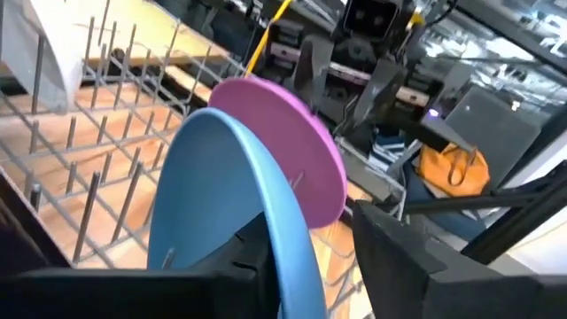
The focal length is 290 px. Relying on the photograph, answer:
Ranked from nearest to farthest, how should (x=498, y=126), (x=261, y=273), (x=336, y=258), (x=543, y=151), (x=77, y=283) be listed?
(x=77, y=283)
(x=261, y=273)
(x=336, y=258)
(x=498, y=126)
(x=543, y=151)

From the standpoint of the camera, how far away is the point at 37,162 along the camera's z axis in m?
0.32

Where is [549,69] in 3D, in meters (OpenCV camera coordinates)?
(2.337, -0.825, 2.520)

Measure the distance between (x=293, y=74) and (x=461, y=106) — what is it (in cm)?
157.2

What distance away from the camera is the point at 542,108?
8.303 ft

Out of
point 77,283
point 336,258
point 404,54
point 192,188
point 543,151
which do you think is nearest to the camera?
point 77,283

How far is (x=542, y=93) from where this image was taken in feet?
8.35

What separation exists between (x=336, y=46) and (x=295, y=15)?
581mm

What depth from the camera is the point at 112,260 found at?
0.911 ft

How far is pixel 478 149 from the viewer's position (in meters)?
1.55

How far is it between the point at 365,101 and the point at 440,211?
34.5 cm

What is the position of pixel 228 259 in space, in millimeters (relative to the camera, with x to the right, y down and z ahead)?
(-12, 21, 61)

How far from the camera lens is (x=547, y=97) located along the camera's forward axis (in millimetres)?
2516

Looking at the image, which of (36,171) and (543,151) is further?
(543,151)

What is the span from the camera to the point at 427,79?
28.6 cm

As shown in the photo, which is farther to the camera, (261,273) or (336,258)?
(336,258)

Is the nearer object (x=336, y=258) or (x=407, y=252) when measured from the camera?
(x=407, y=252)

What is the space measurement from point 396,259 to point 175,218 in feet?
0.46

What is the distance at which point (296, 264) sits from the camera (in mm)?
74

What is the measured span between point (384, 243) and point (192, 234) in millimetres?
127

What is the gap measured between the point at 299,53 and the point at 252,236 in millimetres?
249

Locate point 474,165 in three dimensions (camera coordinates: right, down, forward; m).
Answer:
(0.987, 0.014, 1.491)

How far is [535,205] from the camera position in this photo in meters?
0.45
